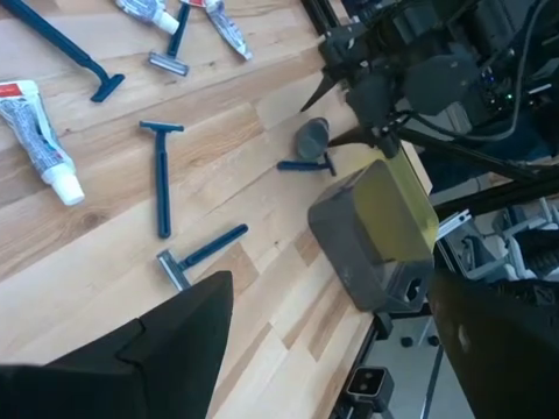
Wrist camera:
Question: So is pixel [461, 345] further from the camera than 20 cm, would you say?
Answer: No.

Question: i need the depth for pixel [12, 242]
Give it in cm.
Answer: 27.1 cm.

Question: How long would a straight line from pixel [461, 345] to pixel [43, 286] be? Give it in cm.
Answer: 28.5 cm.

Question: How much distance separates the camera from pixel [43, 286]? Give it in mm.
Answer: 277 mm.

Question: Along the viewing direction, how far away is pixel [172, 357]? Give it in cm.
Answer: 6.8 cm.

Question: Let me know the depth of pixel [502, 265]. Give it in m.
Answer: 1.964 m.

